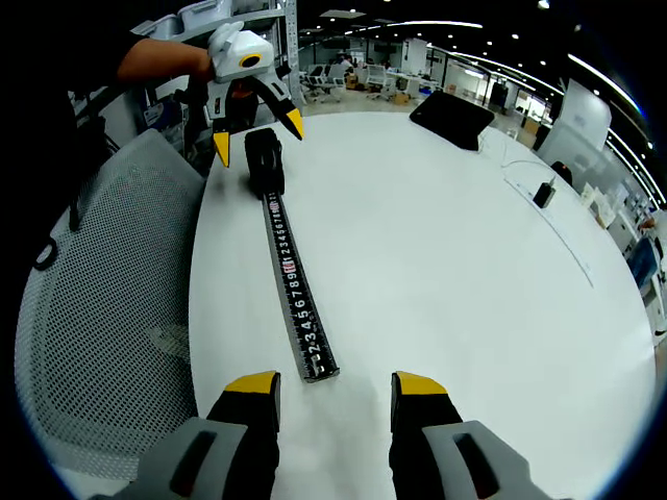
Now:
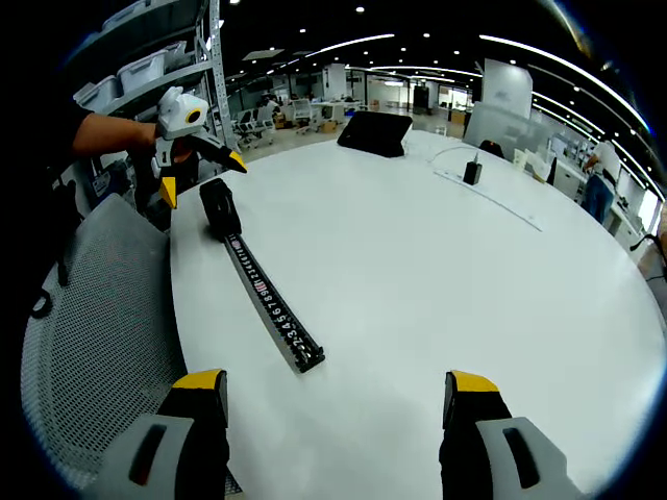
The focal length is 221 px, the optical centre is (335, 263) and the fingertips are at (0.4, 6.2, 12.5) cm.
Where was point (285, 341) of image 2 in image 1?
[300, 343]
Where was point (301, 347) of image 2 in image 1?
[316, 357]
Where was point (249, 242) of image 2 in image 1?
[288, 208]
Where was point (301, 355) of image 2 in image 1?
[313, 367]
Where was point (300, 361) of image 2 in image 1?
[310, 374]
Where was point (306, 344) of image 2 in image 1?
[322, 355]
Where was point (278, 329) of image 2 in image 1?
[296, 327]
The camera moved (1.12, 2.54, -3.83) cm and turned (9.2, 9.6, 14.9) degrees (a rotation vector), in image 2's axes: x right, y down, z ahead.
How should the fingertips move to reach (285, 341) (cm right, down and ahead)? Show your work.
Same point in image 1: (300, 343)
Lens distortion: small
Without the rotation = (300, 343) rotated by (-9.2, -9.6, -14.9) degrees = (286, 402)
Disparity in y = 402 - 341 = 61 px
Pixels from centre = 402 - 263 = 139 px
Depth = (focal length × move down - pixels from centre × move ahead) / disparity = (221 × 2.54 - 139 × (-3.83)) / 61 = (561.34 - (-532.37)) / 61 = 1093.71 / 61 = 17.9 cm
Right of the camera ≈ -4.4 cm
Down from the camera ≈ 6.7 cm
From the fingertips = (right, down, depth) - fingertips = (-4.4, 6.7, 17.9) - (0.4, 6.2, 12.5) = (-4.8, 0.5, 5.4) cm
Is that point where the fingertips would close? no
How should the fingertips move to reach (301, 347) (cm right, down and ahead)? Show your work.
Same point in image 1: (316, 357)
Lens distortion: small
Without the rotation = (316, 357) rotated by (-9.2, -9.6, -14.9) degrees = (308, 412)
Disparity in y = 412 - 347 = 65 px
Pixels from centre = 412 - 263 = 149 px
Depth = (focal length × move down - pixels from centre × move ahead) / disparity = (221 × 2.54 - 149 × (-3.83)) / 65 = (561.34 - (-570.67)) / 65 = 1132.01 / 65 = 17.4 cm
Right of the camera ≈ -2.8 cm
Down from the camera ≈ 7.0 cm
From the fingertips = (right, down, depth) - fingertips = (-2.8, 7.0, 17.4) - (0.4, 6.2, 12.5) = (-3.2, 0.8, 4.9) cm
Is that point where the fingertips would close? no
